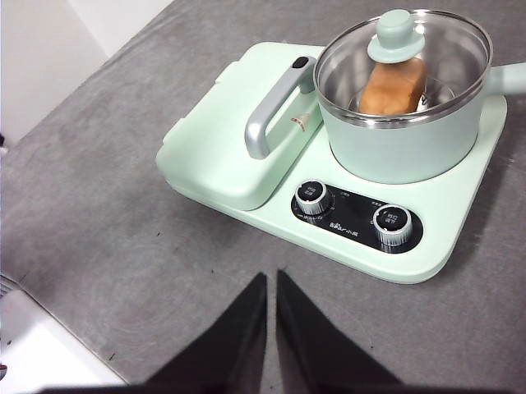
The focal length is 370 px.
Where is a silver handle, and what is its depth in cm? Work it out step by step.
Position in the image: (273, 98)
Edge pixels: (248, 151), (312, 57)
Span in the image = √((312 - 248)² + (151 - 57)²) = 114 px
True span ≈ 13.6 cm
Distance from the camera = focal length × true span / span in the image = 370 × 13.6 / 114 = 44.1 cm
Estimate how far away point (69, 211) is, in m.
0.60
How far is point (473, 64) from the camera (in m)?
0.34
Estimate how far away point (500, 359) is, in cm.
31.0
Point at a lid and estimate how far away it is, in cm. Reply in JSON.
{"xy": [399, 51], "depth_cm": 32.9}
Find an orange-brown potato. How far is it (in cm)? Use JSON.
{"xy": [393, 86], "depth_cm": 34.7}
